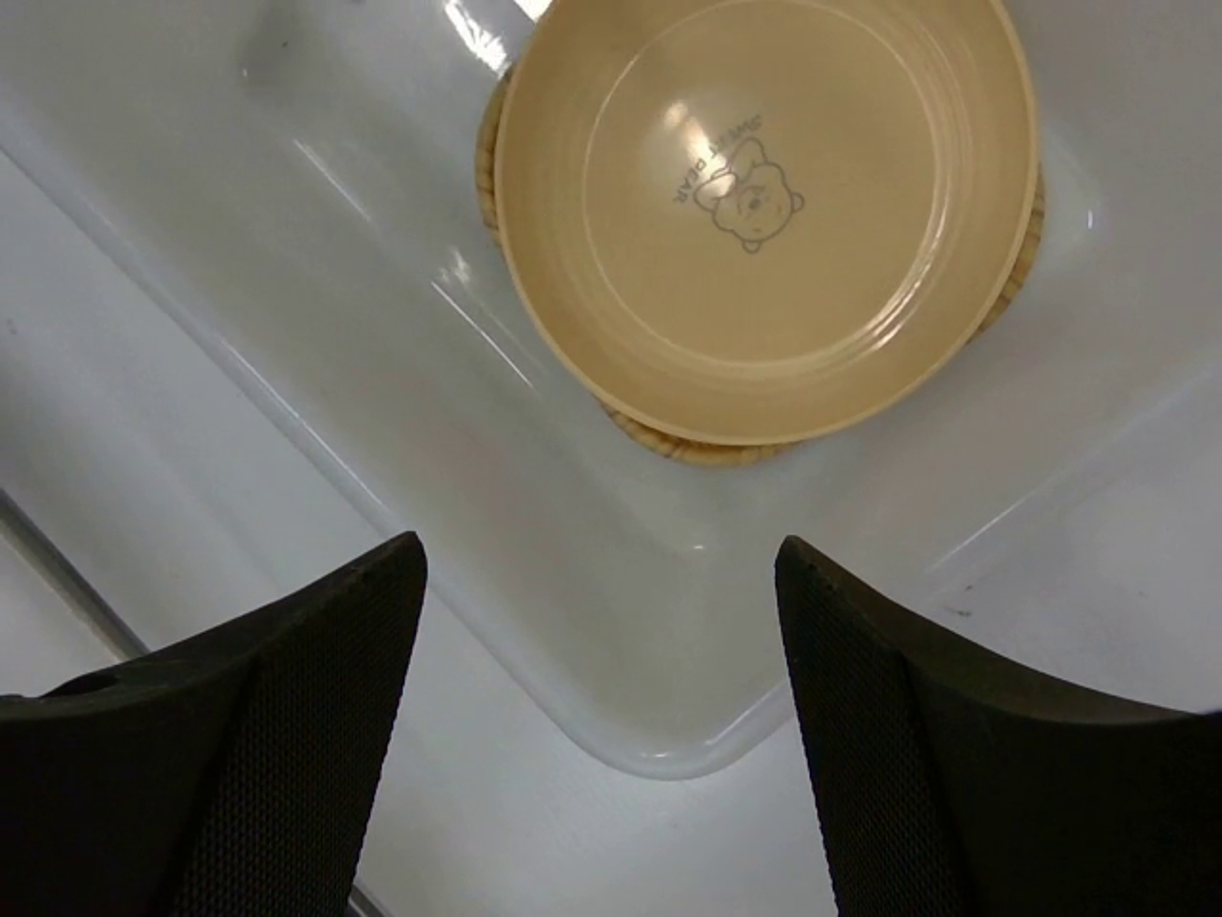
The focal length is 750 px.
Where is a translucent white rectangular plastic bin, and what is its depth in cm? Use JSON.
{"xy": [264, 157], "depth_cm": 34.2}
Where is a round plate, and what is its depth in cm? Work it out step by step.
Position in the image: (766, 199)
Edge pixels: (501, 222), (1026, 222)
Size in the image = 1026 - 501 = 525 px
True size ≈ 19.8 cm
Distance = focal length × true size / size in the image = 750 × 19.8 / 525 = 28.3 cm
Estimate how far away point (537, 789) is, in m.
0.430
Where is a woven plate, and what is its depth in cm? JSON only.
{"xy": [697, 453], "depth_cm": 32.8}
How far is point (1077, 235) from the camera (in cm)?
30.5
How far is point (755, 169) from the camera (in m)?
0.298
